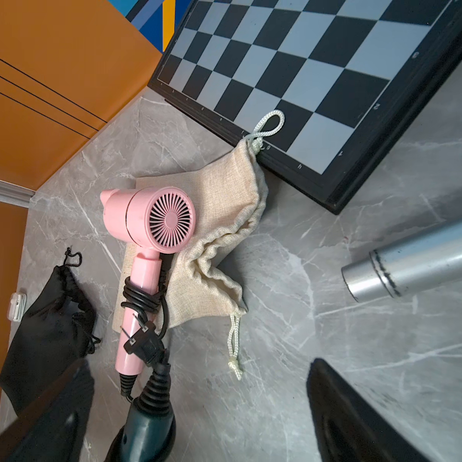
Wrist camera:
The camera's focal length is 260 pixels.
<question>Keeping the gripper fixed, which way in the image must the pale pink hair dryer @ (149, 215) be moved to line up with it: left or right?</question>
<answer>right</answer>
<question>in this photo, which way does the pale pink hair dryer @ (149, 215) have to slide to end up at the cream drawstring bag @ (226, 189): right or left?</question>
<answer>right</answer>
